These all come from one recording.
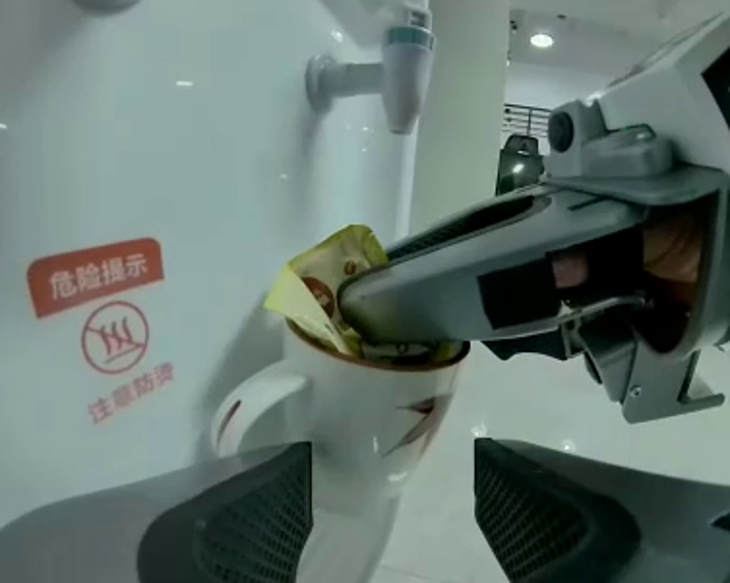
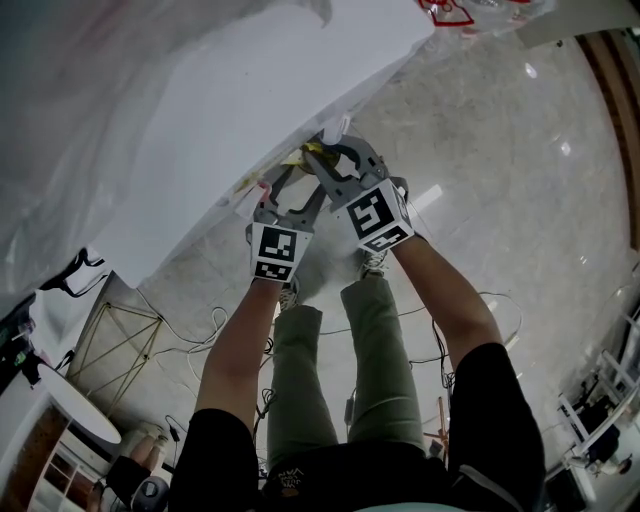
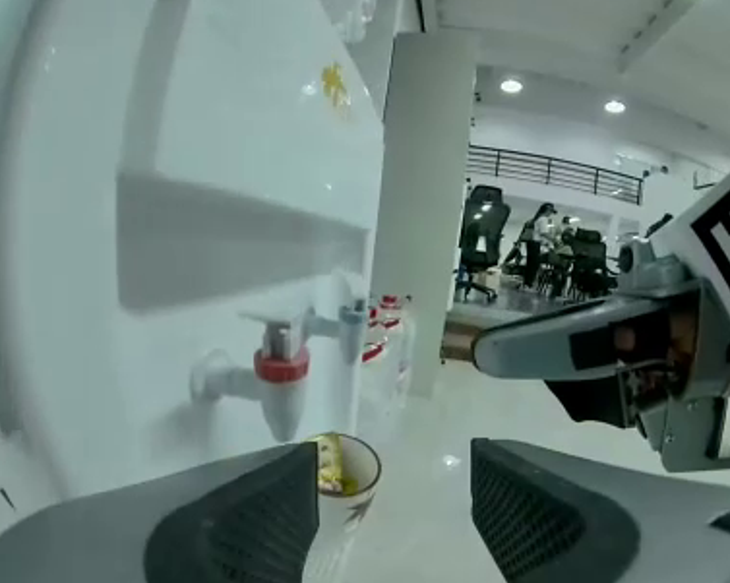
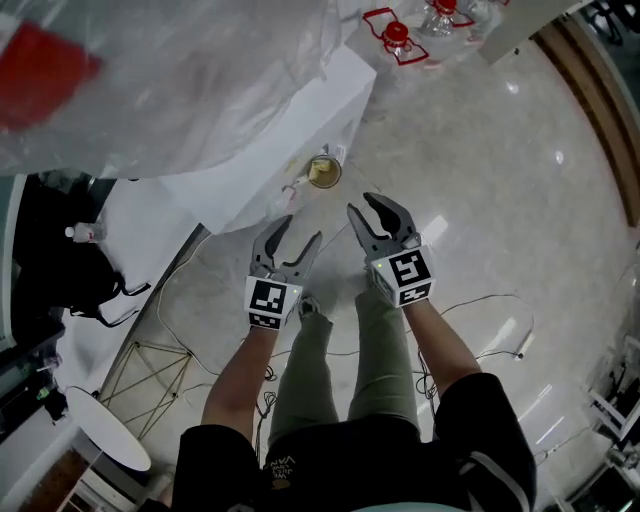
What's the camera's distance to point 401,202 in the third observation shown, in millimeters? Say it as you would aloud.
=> one thousand four hundred eight millimetres
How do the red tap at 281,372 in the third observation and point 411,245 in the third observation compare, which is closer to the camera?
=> the red tap at 281,372 in the third observation
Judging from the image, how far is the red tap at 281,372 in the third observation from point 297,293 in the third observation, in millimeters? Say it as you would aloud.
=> one hundred twelve millimetres
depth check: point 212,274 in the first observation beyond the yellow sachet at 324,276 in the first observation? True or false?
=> false
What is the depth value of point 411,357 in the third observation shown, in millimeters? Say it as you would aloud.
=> one thousand four hundred eighty-four millimetres
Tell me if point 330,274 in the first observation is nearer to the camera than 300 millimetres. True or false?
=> true
